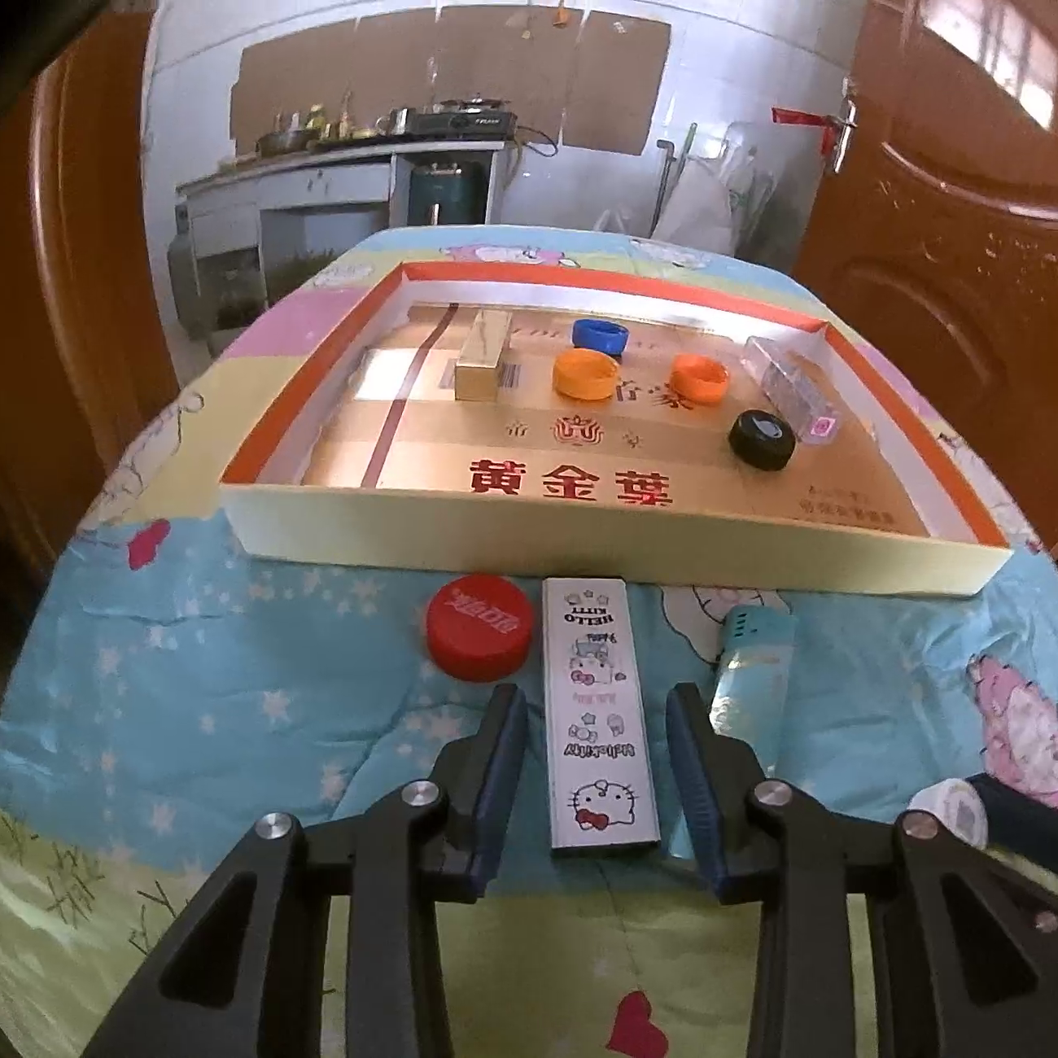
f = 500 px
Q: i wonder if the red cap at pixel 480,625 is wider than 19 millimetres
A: Yep
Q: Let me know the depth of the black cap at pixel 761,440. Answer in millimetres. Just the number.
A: 203
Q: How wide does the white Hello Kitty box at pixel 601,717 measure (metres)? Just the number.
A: 0.024
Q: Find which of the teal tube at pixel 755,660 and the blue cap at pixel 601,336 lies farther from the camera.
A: blue cap
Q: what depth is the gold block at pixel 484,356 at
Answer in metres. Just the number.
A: 0.197
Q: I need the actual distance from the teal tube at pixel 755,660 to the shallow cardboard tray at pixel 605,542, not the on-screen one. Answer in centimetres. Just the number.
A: 5.5
